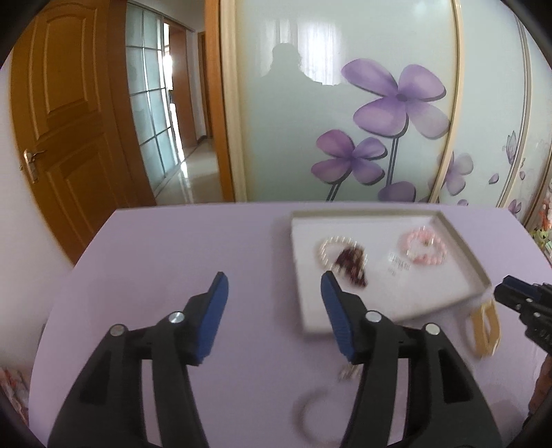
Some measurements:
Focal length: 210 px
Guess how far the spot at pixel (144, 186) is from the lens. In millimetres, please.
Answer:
Approximately 1540mm.
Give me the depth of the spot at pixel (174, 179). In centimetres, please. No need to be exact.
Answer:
227cm, roughly.
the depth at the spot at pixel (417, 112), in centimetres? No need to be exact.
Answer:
About 54cm from the camera.
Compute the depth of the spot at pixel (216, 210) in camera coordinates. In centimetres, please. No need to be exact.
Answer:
The camera is 37cm from the spot at pixel (216, 210).
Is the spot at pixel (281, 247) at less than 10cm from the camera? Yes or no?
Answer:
no
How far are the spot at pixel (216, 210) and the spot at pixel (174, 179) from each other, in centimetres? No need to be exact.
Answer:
Estimated: 225cm.
